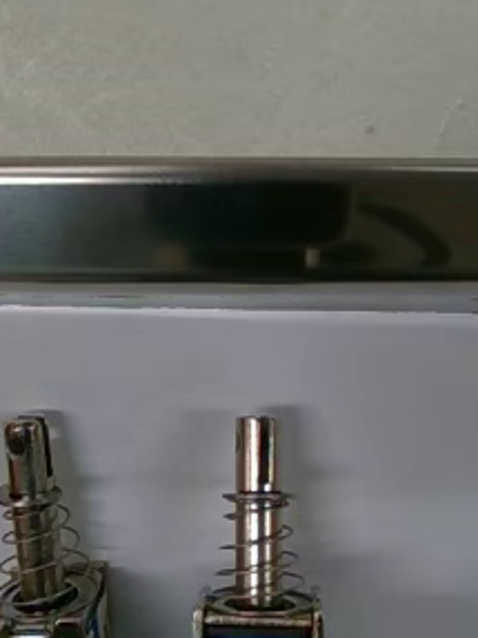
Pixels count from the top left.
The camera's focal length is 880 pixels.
Query: Check whether the distance from the camera to the surface at (10, 87) exceeds 5.2cm. (yes/no)
Result: Yes
Query: Which is at less depth: the surface at (274, 5) or the surface at (303, 263)?
Result: surface at (303, 263)
Query: The surface at (34, 270) to the surface at (303, 496), how far (cm)? Just the number.
Result: 5.4
Query: how far away is the surface at (303, 496) from the camera in this shot
[cm] Just the number.
Result: 12.2
Query: Give the depth of the surface at (70, 554) relative to the camera. [cm] Just the number.
Result: 12.1
Query: distance from camera to the surface at (236, 599) (cm)? Just the number.
Result: 10.6
